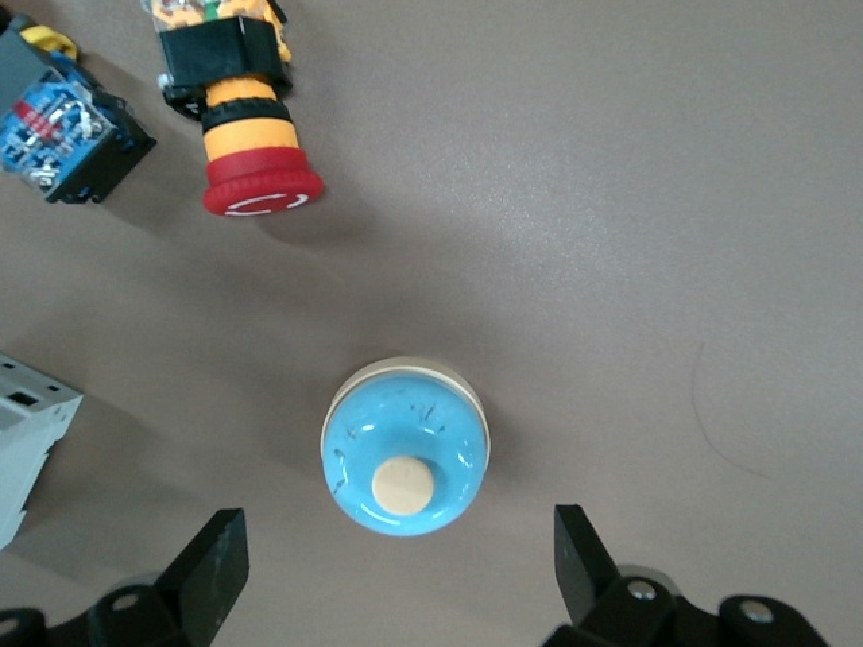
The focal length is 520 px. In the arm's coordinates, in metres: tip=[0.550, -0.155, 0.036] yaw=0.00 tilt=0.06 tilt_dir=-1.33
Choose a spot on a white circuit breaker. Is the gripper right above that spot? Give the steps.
White circuit breaker: pixel (37, 405)
Spot straight below the gripper: (400, 508)
Error right in the picture ≈ -0.125 m
Error up in the picture ≈ 0.031 m
Picture right, in the arm's axes = (cos(yaw), sin(yaw)) = (cos(0.00), sin(0.00)) = (1.000, 0.000)
Picture up, in the arm's axes = (-sin(yaw), cos(yaw)) = (0.000, 1.000)
Move = error right × picture right + error up × picture up = -0.125 × (1.000, 0.000) + 0.031 × (0.000, 1.000) = (-0.125, 0.031) m
Target = tip + move = (0.550, -0.155) + (-0.125, 0.031) = (0.425, -0.124) m
Distance to move = √((-0.125)² + 0.031²) = 0.129 m
Lined up (within 0.02 m)? 0.129 ≥ 0.02, so no
